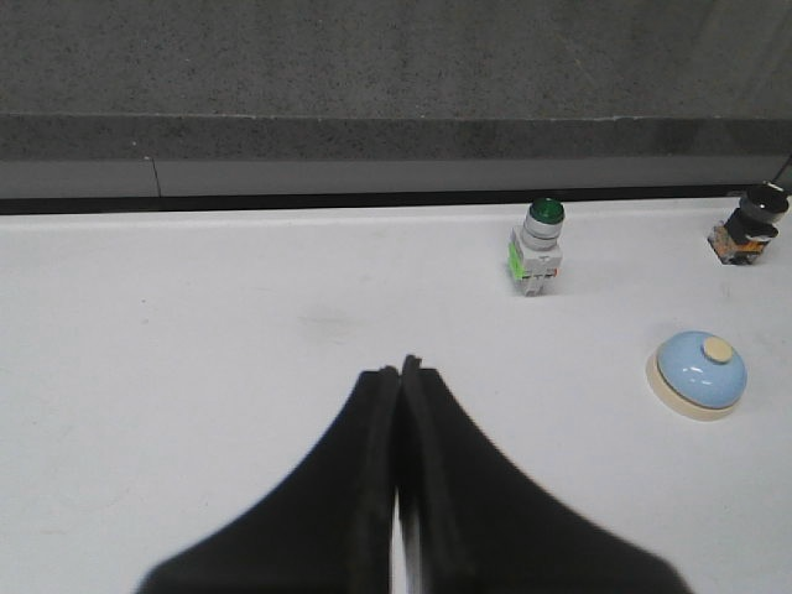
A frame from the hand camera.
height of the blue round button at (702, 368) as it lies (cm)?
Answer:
approx. 4.3cm
